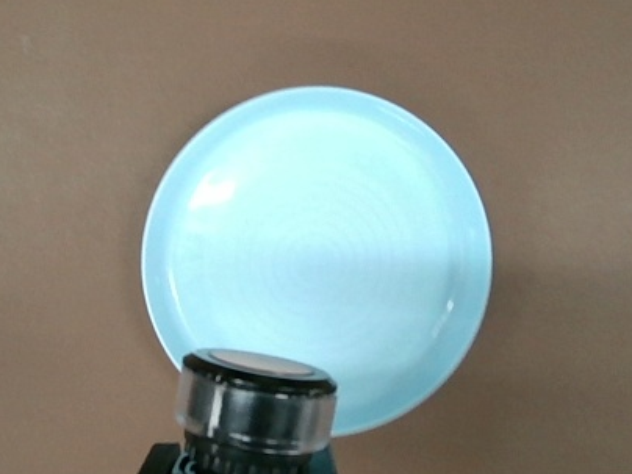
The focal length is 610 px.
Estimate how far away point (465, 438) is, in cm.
35.0
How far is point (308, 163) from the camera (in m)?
0.330
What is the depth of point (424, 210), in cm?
33.0
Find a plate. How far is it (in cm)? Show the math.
Location: (315, 232)
Edges: (162, 180), (480, 319)
Span in pixels = √((480 - 162)² + (319 - 180)²) = 347 px
Actual span ≈ 18.8 cm
Distance = focal length × actual span / span in pixels = 610 × 18.8 / 347 = 33.0 cm
